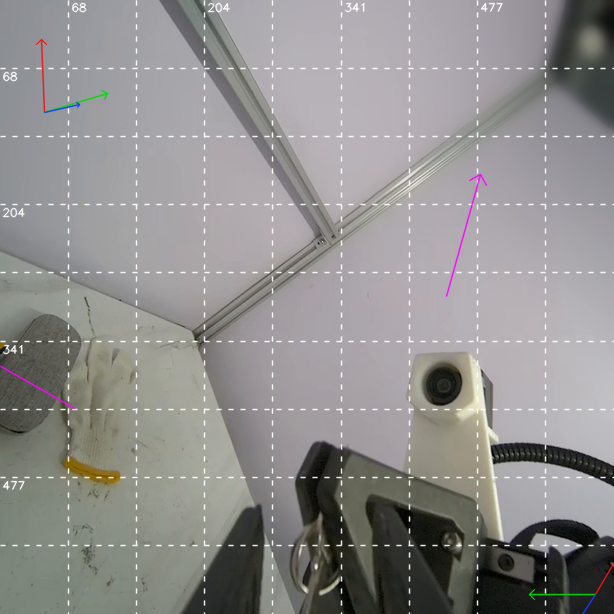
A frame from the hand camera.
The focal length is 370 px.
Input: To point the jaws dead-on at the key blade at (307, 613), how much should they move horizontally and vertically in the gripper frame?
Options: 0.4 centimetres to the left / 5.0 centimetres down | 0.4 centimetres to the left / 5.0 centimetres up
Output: 0.4 centimetres to the left / 5.0 centimetres down
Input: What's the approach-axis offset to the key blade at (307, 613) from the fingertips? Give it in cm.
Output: 0.8 centimetres
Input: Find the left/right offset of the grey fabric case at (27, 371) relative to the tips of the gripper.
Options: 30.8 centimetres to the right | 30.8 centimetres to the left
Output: 30.8 centimetres to the left
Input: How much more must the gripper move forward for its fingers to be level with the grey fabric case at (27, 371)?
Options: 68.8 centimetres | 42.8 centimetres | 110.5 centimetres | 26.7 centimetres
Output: 26.7 centimetres
